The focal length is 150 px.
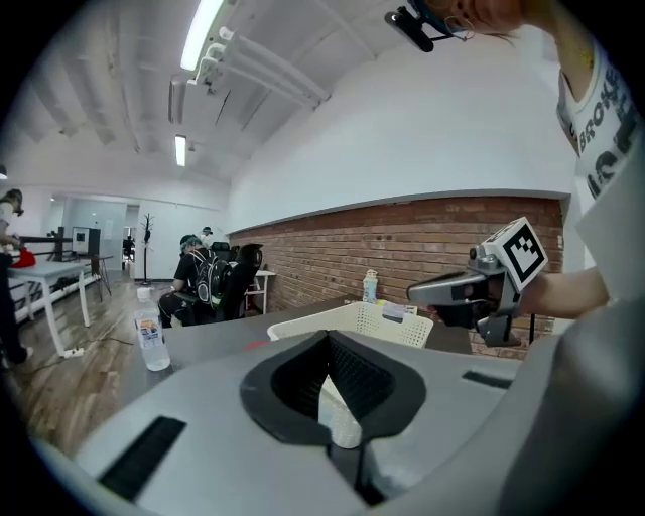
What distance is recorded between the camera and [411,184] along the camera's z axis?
764 millimetres

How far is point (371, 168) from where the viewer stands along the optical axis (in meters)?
0.943

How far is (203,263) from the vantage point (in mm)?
1114

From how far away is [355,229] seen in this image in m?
1.176

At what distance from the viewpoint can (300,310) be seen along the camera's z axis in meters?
0.762

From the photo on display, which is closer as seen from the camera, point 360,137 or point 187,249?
point 360,137

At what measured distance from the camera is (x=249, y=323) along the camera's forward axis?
56.7 centimetres

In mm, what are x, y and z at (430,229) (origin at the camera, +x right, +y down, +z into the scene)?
(637, -160, 800)

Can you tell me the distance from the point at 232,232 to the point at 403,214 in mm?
3659

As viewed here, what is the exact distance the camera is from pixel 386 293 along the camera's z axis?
38.44 inches

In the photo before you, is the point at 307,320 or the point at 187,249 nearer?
the point at 307,320

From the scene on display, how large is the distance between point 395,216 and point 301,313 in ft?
2.771

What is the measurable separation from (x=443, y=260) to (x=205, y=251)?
189.0 centimetres

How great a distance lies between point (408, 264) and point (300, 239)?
1114 millimetres

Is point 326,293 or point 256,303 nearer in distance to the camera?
point 326,293

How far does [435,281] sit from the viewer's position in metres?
0.188

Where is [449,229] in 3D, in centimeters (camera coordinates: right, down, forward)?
(71.9, -15.3, 72.4)

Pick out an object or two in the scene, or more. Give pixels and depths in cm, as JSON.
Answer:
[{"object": "box", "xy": [354, 319], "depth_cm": 50.7}]
